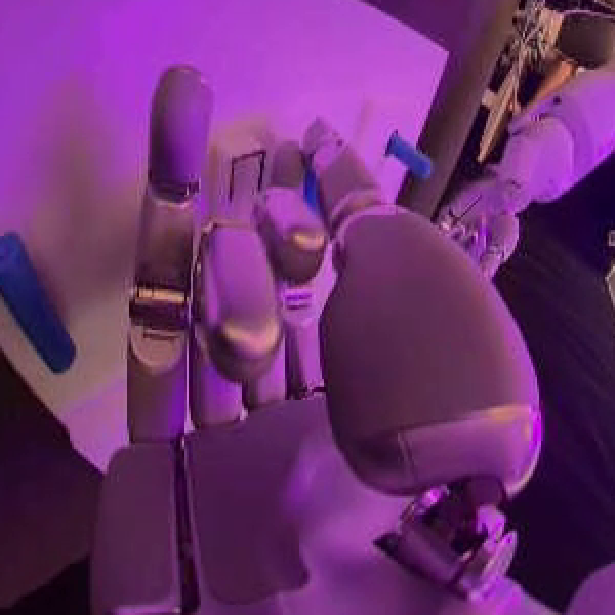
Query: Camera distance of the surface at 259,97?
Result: 0.110 metres.
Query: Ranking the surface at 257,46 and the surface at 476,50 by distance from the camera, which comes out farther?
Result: The surface at 476,50.
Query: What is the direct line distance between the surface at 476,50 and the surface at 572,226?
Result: 2.513 metres.
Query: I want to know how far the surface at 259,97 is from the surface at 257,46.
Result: 0.020 metres.
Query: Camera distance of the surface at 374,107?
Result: 0.186 metres.
